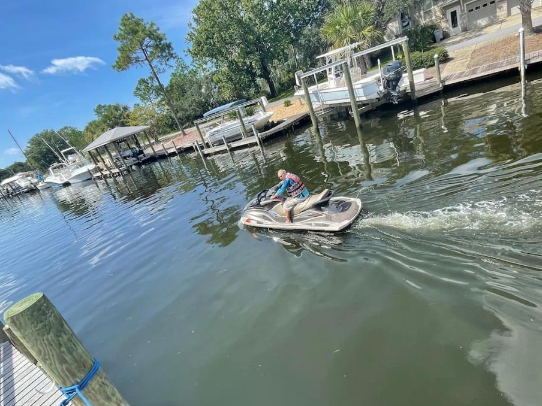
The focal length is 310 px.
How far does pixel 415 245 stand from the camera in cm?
559

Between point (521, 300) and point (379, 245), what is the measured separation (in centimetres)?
241

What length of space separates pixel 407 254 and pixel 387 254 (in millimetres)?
367

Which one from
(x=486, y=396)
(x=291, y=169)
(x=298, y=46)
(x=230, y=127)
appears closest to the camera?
(x=486, y=396)

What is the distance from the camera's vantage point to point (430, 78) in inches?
771

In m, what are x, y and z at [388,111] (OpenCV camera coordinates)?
(6.80, -5.34, 18.04)

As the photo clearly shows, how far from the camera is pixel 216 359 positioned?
16.3 ft

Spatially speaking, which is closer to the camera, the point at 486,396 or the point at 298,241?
the point at 486,396

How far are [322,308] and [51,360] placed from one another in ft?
12.2

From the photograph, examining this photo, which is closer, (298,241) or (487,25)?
(298,241)

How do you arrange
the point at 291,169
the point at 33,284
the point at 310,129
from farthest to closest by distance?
the point at 310,129 → the point at 291,169 → the point at 33,284

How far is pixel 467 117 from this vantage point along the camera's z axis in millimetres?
12203

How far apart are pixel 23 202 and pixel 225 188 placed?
38596 millimetres

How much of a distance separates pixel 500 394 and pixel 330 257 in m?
3.53

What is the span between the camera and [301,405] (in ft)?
12.5

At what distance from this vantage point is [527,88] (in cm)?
1327

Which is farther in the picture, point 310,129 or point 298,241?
point 310,129

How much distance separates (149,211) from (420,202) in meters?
12.2

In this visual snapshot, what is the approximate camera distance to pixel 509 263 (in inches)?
177

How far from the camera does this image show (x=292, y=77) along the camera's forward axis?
41.9m

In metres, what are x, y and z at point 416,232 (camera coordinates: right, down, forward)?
(2.74, 0.56, 5.87)

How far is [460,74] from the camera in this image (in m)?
17.1

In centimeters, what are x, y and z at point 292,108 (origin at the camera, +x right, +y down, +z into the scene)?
(192, -858, 2811)
